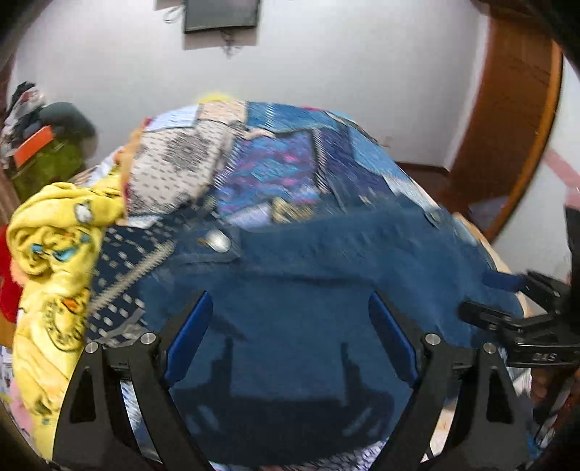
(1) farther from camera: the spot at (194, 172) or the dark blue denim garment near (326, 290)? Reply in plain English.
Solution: Between the spot at (194, 172) and the dark blue denim garment near (326, 290), the more distant from the lens is the spot at (194, 172).
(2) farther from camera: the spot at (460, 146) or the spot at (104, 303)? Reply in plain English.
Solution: Between the spot at (460, 146) and the spot at (104, 303), the more distant from the lens is the spot at (460, 146).
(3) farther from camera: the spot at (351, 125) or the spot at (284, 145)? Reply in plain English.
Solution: Between the spot at (351, 125) and the spot at (284, 145), the more distant from the lens is the spot at (351, 125).
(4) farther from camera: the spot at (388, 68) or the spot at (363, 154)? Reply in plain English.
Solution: Between the spot at (388, 68) and the spot at (363, 154), the more distant from the lens is the spot at (388, 68).
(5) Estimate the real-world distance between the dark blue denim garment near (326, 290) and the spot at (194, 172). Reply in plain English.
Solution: The direct distance between the dark blue denim garment near (326, 290) and the spot at (194, 172) works out to 35.2 centimetres.
